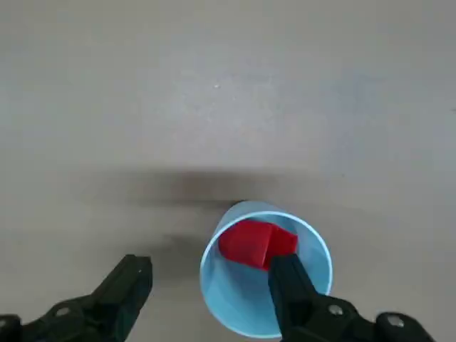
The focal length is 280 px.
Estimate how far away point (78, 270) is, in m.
0.234
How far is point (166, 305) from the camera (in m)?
0.242
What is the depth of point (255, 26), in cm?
22.0
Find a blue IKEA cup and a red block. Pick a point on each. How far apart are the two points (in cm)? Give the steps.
Blue IKEA cup: at (246, 303), depth ≈ 18.5 cm
Red block: at (256, 242), depth ≈ 18.8 cm
Offset in the image plane ≈ 4.1 cm
Depth offset = 18.8 − 18.5 = 0.3 cm
Straight-line distance = √(offset in the image plane² + depth offset²) = √(4.1² + 0.3²) = 4.1 cm
